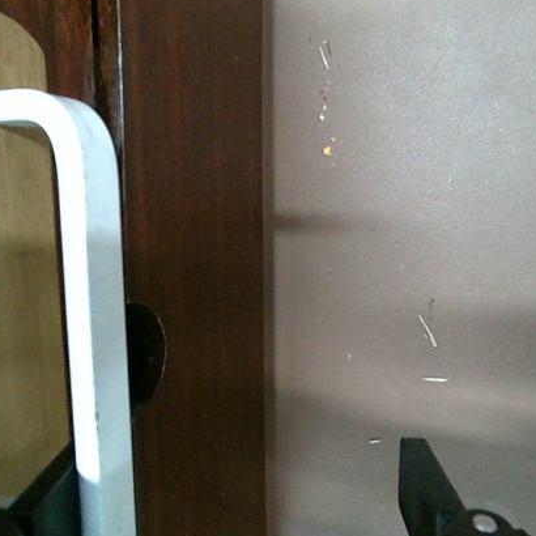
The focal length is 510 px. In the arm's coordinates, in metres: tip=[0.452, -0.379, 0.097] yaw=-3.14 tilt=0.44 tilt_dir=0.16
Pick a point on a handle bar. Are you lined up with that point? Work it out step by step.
Handle bar: pixel (97, 330)
Spot straight below the gripper: (349, 350)
Error right in the picture ≈ -0.014 m
Error up in the picture ≈ 0.052 m
Picture right, in the arm's axes = (cos(yaw), sin(yaw)) = (cos(-3.14), sin(-3.14)) = (-1.000, -0.002)
Picture up, in the arm's axes = (-sin(yaw), cos(yaw)) = (0.002, -1.000)
Move = error right × picture right + error up × picture up = -0.014 × (-1.000, -0.002) + 0.052 × (0.002, -1.000) = (0.014, -0.052) m
Target = tip + move = (0.452, -0.379) + (0.014, -0.052) = (0.466, -0.431) m
Distance to move = √(0.014² + (-0.052)²) = 0.054 m
Lined up (within 0.02 m)? 0.054 ≥ 0.02, so no
